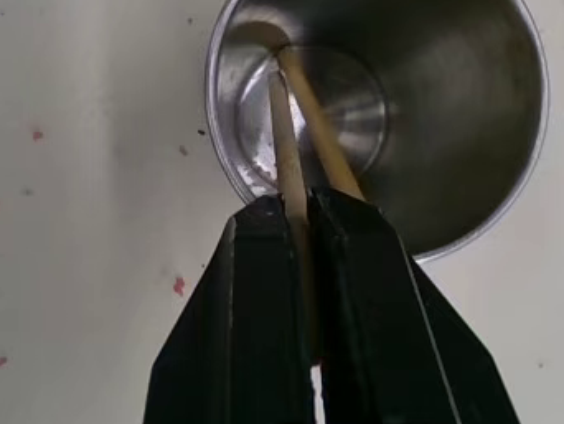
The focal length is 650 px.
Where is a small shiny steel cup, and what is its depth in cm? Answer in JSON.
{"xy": [465, 38], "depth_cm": 15.9}
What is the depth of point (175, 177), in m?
0.200
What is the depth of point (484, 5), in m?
0.145
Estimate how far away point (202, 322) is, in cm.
6.8
